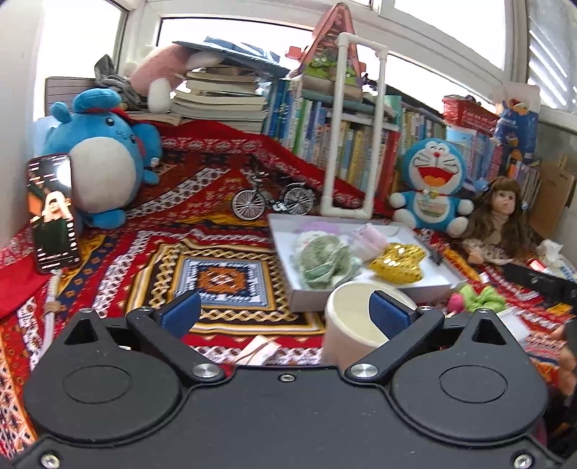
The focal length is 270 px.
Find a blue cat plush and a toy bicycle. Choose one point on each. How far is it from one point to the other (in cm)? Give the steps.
Blue cat plush: pixel (433, 166), depth: about 56.8 cm
Toy bicycle: pixel (297, 199), depth: about 58.3 cm
Gap in the image plane: about 34.0 cm
Depth gap = 58.3 - 56.8 = 1.5 cm
Distance = sqrt(gap in the image plane^2 + depth gap^2) = sqrt(34.0^2 + 1.5^2) = 34.0 cm
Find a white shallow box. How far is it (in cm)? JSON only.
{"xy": [303, 298], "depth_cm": 30.0}
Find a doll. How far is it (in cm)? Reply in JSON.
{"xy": [496, 236], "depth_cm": 50.5}
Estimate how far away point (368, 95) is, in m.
0.589
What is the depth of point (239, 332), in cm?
26.5
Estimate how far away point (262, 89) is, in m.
0.520
